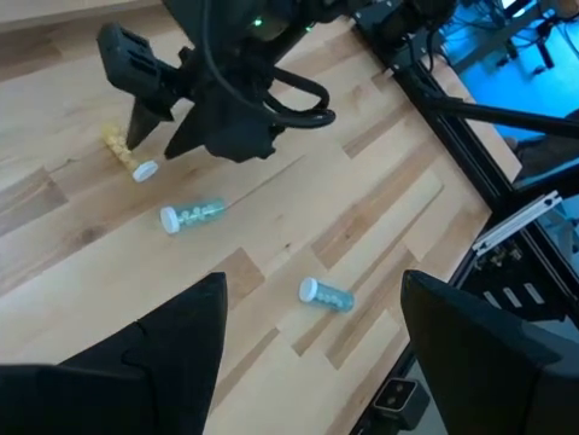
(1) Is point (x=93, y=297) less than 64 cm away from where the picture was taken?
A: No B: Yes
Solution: B
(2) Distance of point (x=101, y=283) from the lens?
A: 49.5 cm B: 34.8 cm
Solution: B
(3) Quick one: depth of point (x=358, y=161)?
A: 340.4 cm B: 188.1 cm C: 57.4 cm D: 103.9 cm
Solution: C
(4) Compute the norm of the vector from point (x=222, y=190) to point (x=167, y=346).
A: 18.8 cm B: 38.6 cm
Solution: B
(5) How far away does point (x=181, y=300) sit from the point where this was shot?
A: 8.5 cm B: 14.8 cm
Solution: A
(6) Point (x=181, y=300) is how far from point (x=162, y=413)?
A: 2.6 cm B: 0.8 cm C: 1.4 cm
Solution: A
